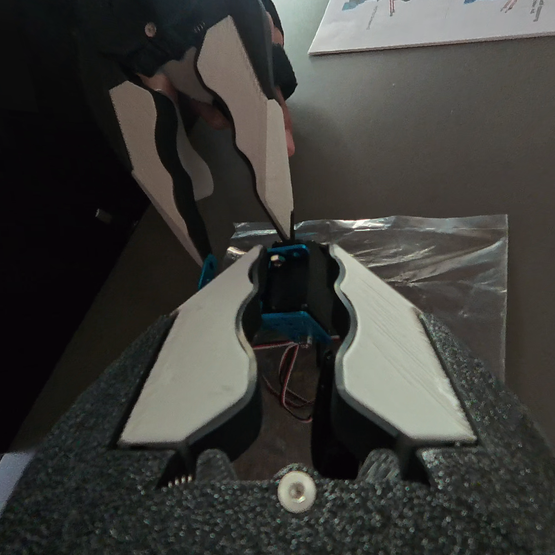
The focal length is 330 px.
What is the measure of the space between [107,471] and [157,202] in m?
0.143

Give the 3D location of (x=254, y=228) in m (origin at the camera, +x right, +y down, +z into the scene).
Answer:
(-0.016, -0.036, 0.244)

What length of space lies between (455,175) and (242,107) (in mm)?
127

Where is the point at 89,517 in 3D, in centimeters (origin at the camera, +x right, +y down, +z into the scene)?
(-2.9, 3.8, 5.4)

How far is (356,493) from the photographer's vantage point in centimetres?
5.0

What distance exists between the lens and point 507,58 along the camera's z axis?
0.639ft

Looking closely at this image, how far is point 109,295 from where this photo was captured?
29.3 cm

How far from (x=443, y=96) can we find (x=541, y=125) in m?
0.061

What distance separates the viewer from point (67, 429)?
2.65 inches

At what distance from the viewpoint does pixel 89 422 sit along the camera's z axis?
68mm

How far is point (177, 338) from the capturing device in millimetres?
88

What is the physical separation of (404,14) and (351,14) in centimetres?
4.6

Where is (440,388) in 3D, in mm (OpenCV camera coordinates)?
(36, 25, 70)

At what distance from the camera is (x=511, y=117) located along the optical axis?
7.21 inches

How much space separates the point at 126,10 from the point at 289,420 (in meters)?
0.222

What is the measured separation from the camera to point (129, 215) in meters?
0.299

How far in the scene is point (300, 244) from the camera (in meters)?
0.157
